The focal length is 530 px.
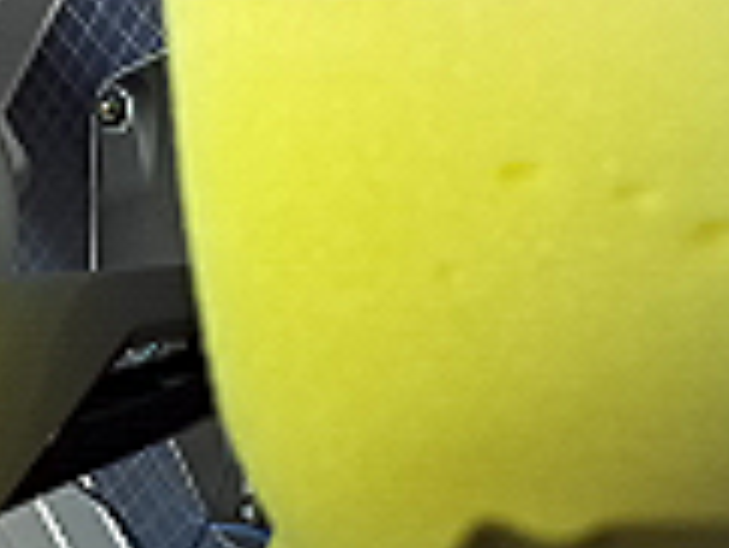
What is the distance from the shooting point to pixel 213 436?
52.6 cm

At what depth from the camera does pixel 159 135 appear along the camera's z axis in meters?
0.58

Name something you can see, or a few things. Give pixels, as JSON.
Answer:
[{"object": "yellow sponge", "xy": [497, 280]}]

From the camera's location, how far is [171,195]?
1.898 ft

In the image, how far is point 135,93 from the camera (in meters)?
0.59
